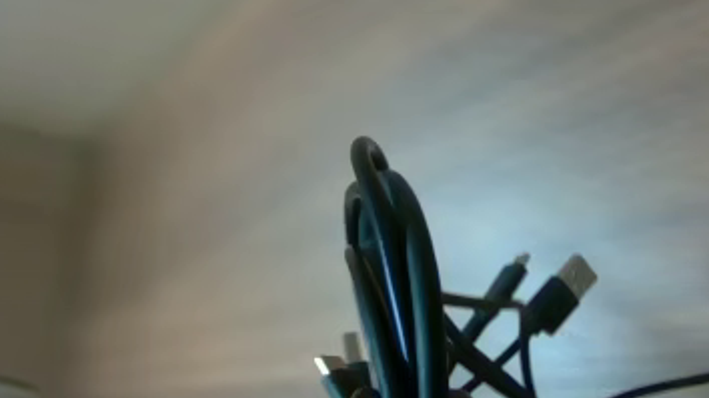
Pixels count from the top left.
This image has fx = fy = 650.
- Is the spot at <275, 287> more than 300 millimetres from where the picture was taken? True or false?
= true
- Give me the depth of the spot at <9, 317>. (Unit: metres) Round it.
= 0.91
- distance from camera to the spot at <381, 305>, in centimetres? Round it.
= 10
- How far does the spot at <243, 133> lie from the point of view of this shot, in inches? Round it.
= 24
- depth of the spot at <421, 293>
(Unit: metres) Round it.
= 0.09
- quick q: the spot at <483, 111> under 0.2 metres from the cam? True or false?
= false
